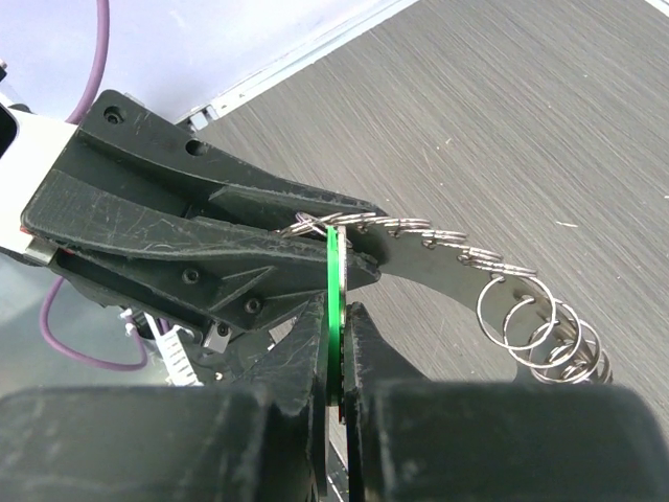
1. what is distance of the worktop at pixel (642, 157) to the camera
Use inches.
21.8
2. The worktop at pixel (642, 157) and the surface at (515, 202): distance (inches)?
6.7
3. How far is the surface at (515, 202) from me, looking through this camera (inches)?
22.1
4. between the surface at (155, 273) and the surface at (254, 343) which is further from camera
surface at (254, 343)
5. In this picture, how far from the camera is the surface at (475, 319) (inches)?
20.3
6. The surface at (78, 78): how much farther than the surface at (521, 224) (inches)?
3.3
